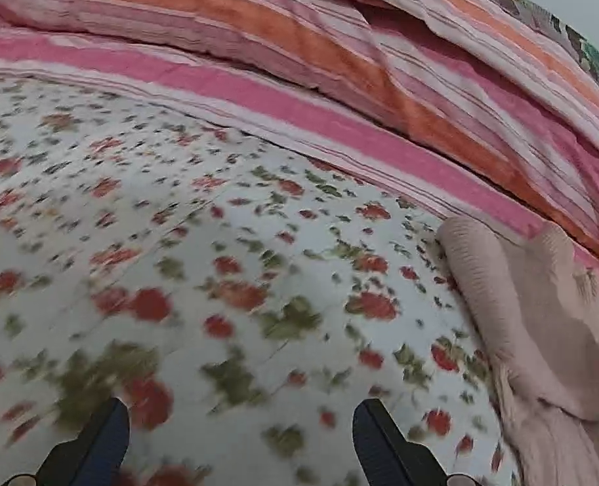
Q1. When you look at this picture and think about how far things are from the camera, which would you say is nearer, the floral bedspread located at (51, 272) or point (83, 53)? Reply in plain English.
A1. The floral bedspread located at (51, 272), by the look of it.

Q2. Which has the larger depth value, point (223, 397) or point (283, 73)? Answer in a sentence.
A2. Point (283, 73) lies farther out.

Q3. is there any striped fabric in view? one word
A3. yes

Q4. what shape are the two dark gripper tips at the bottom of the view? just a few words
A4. rounded and tapered

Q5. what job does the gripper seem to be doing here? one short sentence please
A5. it seems to be handling a piece of clothing on a bed.

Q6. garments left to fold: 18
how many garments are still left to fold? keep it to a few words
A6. 18 garments

